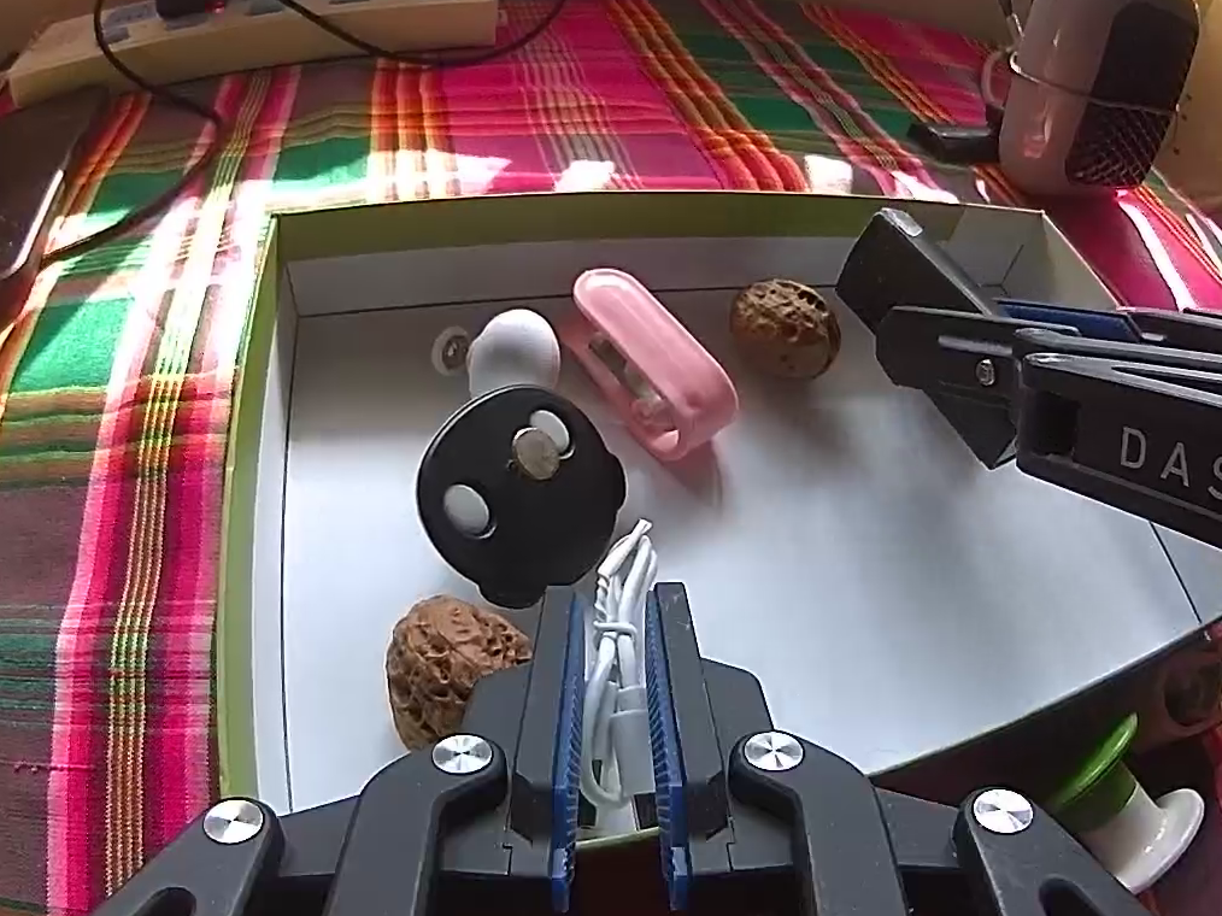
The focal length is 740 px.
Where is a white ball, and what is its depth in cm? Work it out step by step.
Position in the image: (517, 347)
Edges: (466, 355), (558, 346)
Span in pixels = sqrt((558 - 466)^2 + (355 - 346)^2) = 92 px
Actual span ≈ 2.1 cm
Distance = focal length * actual span / span in pixels = 740 * 2.1 / 92 = 16.9 cm
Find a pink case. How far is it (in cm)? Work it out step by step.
Position in the image: (658, 365)
Edges: (573, 284), (713, 441)
Span in pixels = sqrt((713 - 573)^2 + (441 - 284)^2) = 210 px
Actual span ≈ 4.8 cm
Distance = focal length * actual span / span in pixels = 740 * 4.8 / 210 = 16.9 cm
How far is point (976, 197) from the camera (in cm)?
29.3
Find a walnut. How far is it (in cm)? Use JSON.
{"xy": [450, 671], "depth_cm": 10.9}
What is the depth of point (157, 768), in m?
0.114
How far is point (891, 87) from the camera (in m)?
0.365
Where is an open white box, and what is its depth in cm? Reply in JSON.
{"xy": [909, 562], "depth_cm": 16.6}
